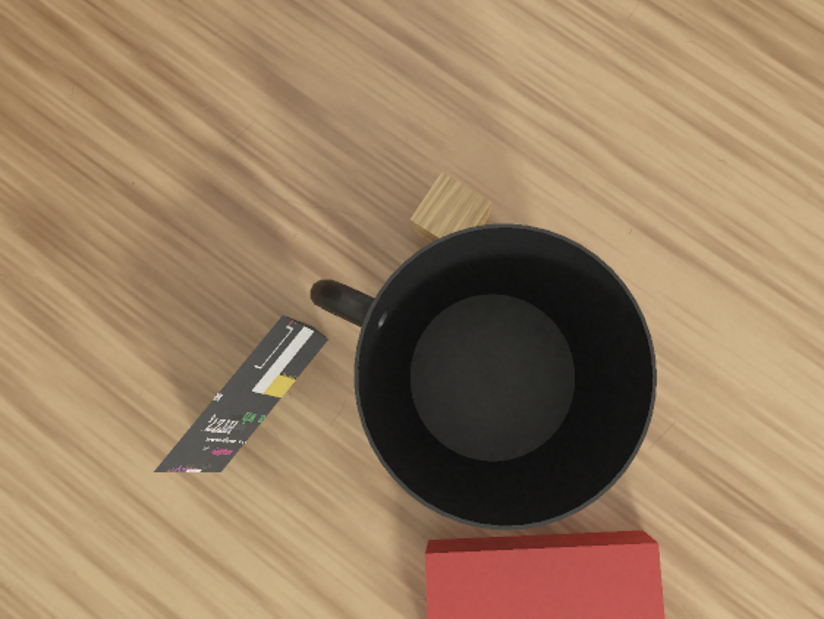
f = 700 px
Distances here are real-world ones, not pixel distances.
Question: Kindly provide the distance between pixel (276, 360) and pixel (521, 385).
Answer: around 106 mm

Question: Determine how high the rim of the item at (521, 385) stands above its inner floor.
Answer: around 113 mm

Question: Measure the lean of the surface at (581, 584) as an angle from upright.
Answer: around 90°

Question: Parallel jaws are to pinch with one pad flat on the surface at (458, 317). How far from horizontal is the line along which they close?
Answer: around 90°

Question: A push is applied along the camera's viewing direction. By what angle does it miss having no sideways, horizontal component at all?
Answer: around 8°

